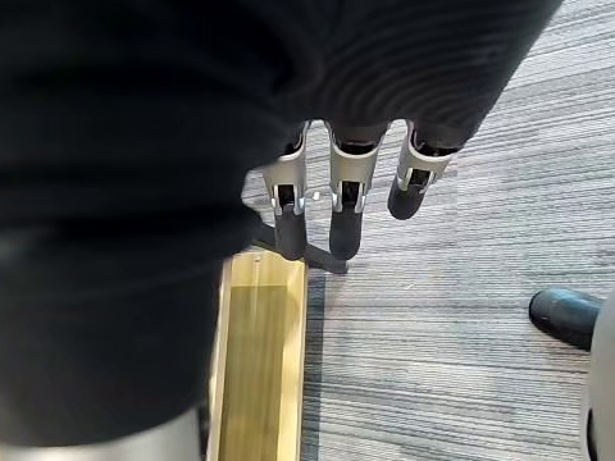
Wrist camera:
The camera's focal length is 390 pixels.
Estimate the distance from the camera to the wooden board at (254, 405). -> ~561 millimeters.
What's the camera depth reading for the point at (426, 87)? -> ~75 millimeters.
Give me the range from the camera to the point at (42, 99). -> ~41 millimeters.
